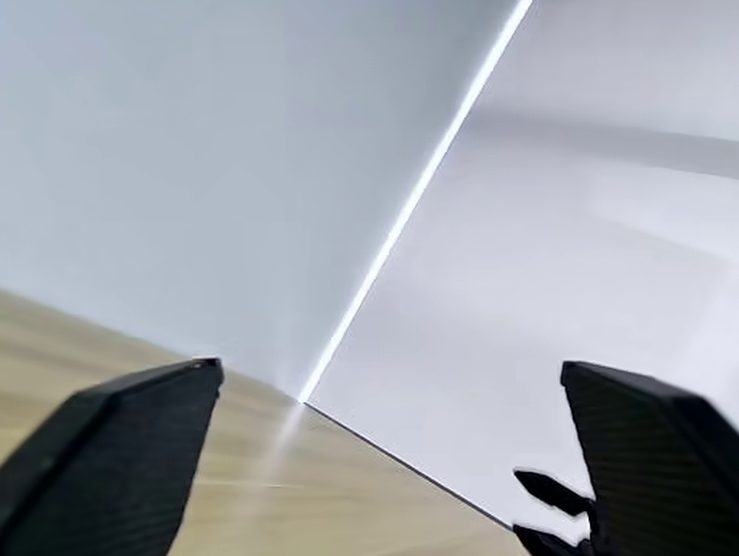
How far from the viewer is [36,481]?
0.049m

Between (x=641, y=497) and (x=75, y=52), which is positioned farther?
(x=75, y=52)

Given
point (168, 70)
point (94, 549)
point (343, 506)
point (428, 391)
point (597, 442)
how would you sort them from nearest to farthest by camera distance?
point (94, 549), point (597, 442), point (343, 506), point (168, 70), point (428, 391)

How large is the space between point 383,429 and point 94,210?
68.5 centimetres

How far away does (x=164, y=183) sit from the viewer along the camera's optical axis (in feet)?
2.212

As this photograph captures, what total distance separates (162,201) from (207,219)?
0.079 m

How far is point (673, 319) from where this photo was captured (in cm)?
84.2

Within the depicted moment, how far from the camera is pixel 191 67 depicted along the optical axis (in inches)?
26.25

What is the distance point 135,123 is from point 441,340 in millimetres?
695

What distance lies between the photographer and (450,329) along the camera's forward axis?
98.8 cm

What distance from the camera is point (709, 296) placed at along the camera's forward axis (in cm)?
83.4

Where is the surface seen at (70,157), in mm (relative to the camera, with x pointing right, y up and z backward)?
(-367, 146, -570)

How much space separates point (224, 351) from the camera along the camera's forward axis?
0.851m

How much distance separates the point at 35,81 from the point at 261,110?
322 mm

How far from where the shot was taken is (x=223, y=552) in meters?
0.273

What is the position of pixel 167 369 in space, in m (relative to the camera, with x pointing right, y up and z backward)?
(-0.037, -0.017, -0.081)

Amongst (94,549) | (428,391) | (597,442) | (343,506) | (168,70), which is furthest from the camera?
(428,391)

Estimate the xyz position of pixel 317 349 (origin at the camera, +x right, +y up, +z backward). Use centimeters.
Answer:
(-12.6, -17.5, -105.1)

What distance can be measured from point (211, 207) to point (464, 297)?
56.5 centimetres

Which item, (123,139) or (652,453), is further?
(123,139)

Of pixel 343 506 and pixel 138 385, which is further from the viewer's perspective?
pixel 343 506

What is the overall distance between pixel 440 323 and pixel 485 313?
10.4 cm

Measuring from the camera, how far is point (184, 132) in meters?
0.682
